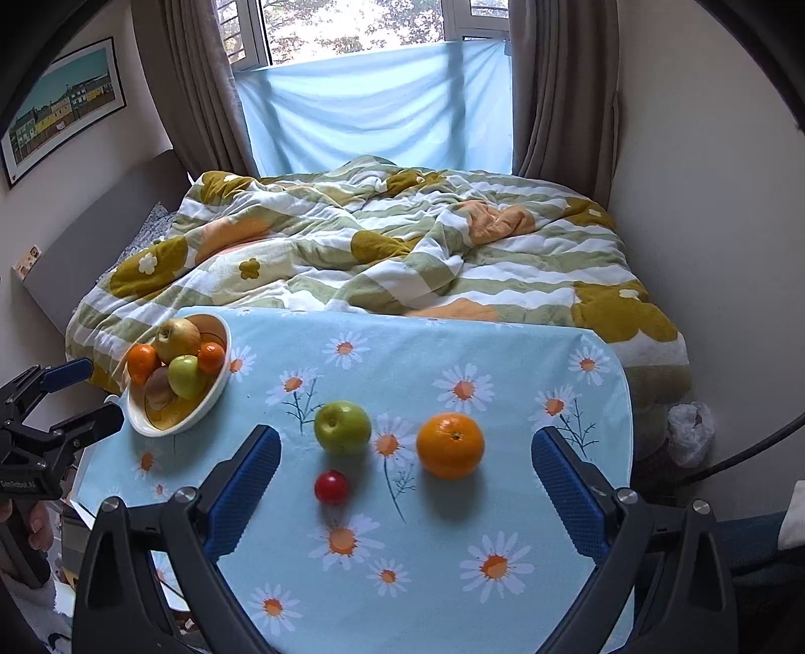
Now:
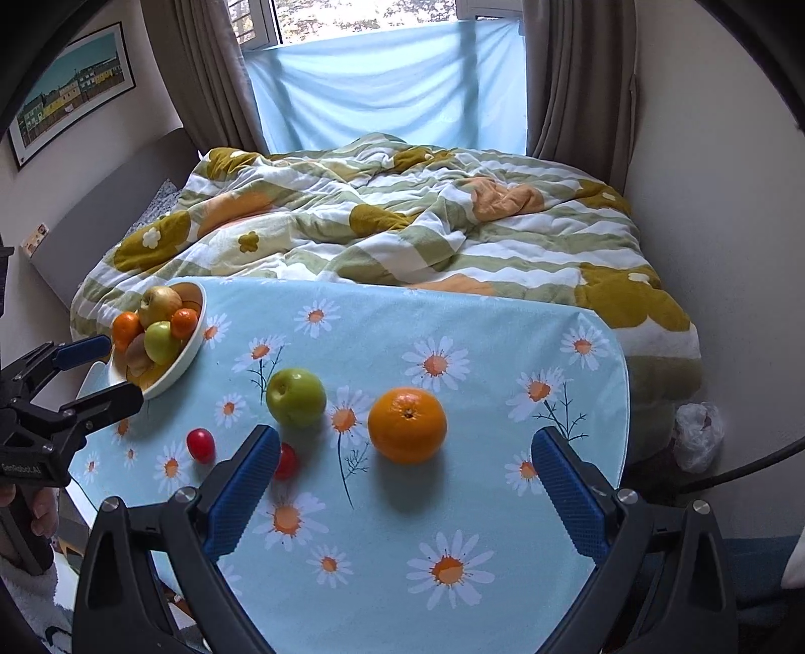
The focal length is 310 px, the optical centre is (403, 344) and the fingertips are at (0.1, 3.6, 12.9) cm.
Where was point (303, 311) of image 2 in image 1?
[331, 344]
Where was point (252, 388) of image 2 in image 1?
[290, 420]
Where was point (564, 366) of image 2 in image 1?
[573, 383]
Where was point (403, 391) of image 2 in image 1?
[446, 416]
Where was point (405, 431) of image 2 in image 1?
[454, 451]
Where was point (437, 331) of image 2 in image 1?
[461, 359]
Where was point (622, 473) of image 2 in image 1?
[630, 475]
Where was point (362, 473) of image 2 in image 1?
[410, 491]
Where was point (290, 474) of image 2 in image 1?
[342, 499]
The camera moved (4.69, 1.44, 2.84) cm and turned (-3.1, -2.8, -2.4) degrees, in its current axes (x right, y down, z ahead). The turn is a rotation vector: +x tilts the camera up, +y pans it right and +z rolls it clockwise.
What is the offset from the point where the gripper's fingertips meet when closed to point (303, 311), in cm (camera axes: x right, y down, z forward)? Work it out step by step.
In image 1: (331, 344)
Lens distortion: too large to triangulate
Estimated depth ≈ 34.6 cm
Right of the camera ≈ -11.6 cm
Down from the camera ≈ -3.8 cm
From the fingertips = (right, down, depth) - fingertips = (-11.6, -3.8, 34.6) - (0.1, 3.6, 12.9) = (-11.7, -7.4, 21.7) cm
If I closed now, would that point be between the fingertips? no
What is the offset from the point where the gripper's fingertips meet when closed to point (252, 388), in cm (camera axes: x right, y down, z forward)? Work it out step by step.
In image 1: (290, 420)
Lens distortion: too large to triangulate
Estimated depth ≈ 29.1 cm
Right of the camera ≈ -15.5 cm
Down from the camera ≈ 4.6 cm
From the fingertips = (right, down, depth) - fingertips = (-15.5, 4.6, 29.1) - (0.1, 3.6, 12.9) = (-15.6, 1.0, 16.2) cm
If I closed now, would that point be between the fingertips? no
